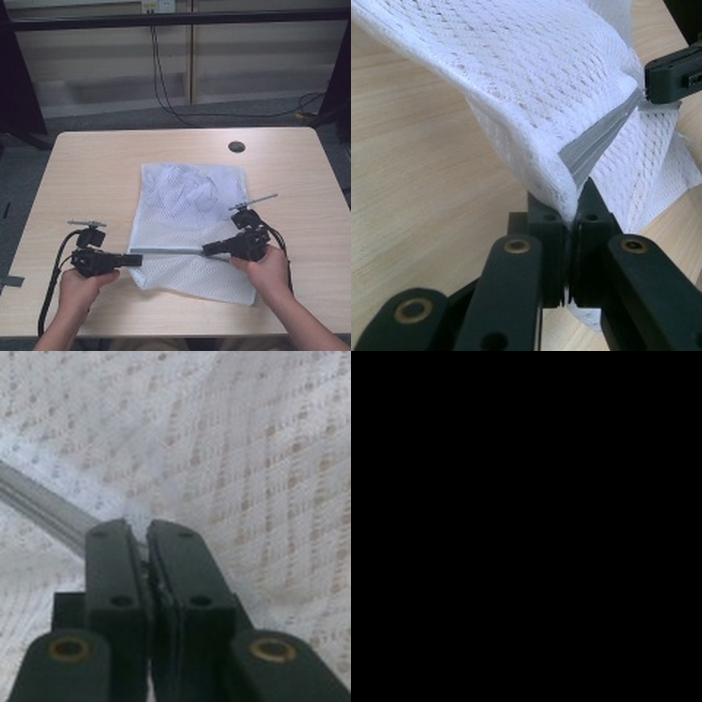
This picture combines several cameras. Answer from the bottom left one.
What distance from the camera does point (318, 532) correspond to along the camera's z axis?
13.9 cm

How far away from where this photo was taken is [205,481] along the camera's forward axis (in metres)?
0.145

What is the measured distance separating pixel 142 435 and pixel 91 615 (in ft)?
0.255

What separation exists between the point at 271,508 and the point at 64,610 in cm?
7.3

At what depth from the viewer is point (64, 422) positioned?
0.462 ft

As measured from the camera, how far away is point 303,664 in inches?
2.71

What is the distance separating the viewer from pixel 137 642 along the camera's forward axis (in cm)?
7.6

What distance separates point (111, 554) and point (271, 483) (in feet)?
0.211

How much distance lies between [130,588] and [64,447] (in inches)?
2.65

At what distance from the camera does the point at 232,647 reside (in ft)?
0.235

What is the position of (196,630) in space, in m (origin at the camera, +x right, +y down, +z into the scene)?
(0.003, 0.014, 0.075)

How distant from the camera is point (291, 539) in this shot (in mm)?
141

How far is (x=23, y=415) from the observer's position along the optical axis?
0.141 metres

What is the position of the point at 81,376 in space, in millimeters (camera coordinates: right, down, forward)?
(-25, -40, 141)

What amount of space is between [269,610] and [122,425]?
0.198 ft

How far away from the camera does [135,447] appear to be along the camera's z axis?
142mm

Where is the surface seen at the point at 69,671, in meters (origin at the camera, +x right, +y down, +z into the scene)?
(-0.013, 0.018, 0.063)
